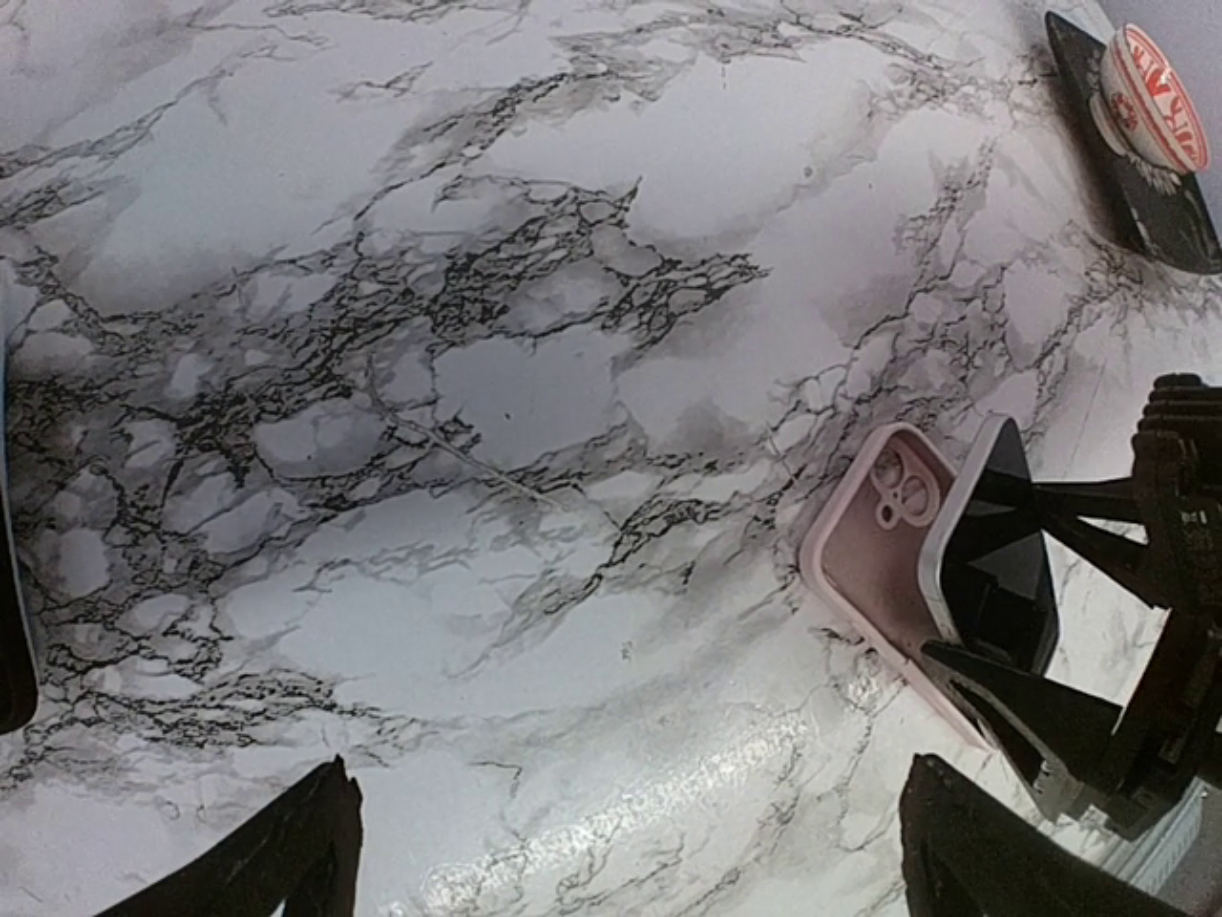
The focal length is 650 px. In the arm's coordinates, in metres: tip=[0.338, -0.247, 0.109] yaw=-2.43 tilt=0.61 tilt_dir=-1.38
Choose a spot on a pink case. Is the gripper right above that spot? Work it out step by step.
Pink case: at (869, 543)
Spot straight below the gripper: (521, 676)
Gap right in the image ≈ 0.128 m
Gap up in the image ≈ 0.037 m
Image right, in the arm's axes = (cos(yaw), sin(yaw)) = (cos(-2.43), sin(-2.43)) = (-0.757, -0.653)
Image up, in the arm's axes = (-sin(yaw), cos(yaw)) = (0.653, -0.757)
Move = gap right × image right + gap up × image up = 0.128 × (-0.757, -0.653) + 0.037 × (0.653, -0.757) = (-0.073, -0.112) m
Goal = tip + move = (0.338, -0.247) + (-0.073, -0.112) = (0.265, -0.359) m
Distance to move = √((-0.073)² + (-0.112)²) = 0.134 m
Lined up (within 0.02 m)? 0.134 ≥ 0.02, so no
